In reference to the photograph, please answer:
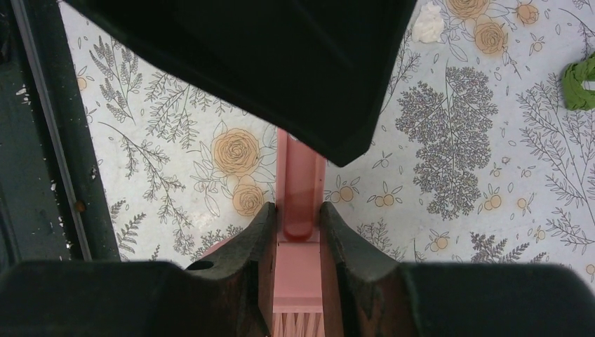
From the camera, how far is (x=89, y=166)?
252 mm

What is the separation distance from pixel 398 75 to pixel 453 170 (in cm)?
9.5

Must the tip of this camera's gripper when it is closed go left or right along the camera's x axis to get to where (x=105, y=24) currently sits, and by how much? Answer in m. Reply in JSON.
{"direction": "left", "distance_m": 0.029}

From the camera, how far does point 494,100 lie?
10.30 inches

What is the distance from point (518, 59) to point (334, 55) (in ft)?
0.898

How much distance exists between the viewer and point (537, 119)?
264mm

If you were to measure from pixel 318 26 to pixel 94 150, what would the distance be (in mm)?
258

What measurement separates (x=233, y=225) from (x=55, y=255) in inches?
5.86

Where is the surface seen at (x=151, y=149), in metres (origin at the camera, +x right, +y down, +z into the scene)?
(-0.123, -0.018, 0.250)

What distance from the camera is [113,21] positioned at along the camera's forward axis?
0.047m

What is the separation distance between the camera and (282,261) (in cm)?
15.2

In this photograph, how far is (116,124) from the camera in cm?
24.8

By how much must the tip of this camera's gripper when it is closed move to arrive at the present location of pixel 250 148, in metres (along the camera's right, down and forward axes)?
(-0.040, -0.038, 0.104)

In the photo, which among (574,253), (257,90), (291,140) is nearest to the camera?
(257,90)

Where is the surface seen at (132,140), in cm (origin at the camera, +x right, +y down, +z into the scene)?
(-13.8, -2.6, 24.9)

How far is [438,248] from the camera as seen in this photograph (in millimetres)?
263

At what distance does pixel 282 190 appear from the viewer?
138 millimetres

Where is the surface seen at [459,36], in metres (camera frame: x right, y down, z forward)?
(0.137, -0.117, 0.259)

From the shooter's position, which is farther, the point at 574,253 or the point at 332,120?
the point at 574,253

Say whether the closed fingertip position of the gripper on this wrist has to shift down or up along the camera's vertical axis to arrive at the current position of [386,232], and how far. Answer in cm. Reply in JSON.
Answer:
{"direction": "down", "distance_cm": 3.4}

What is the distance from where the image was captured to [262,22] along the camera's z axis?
0.062 metres

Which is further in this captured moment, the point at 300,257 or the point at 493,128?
the point at 493,128

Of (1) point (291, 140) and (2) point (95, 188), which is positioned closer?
(1) point (291, 140)

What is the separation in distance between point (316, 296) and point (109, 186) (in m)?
0.193

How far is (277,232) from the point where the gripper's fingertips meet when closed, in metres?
0.016

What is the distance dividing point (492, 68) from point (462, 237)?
150mm

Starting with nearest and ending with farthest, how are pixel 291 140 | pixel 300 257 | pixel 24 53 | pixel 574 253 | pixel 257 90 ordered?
pixel 257 90, pixel 291 140, pixel 300 257, pixel 24 53, pixel 574 253
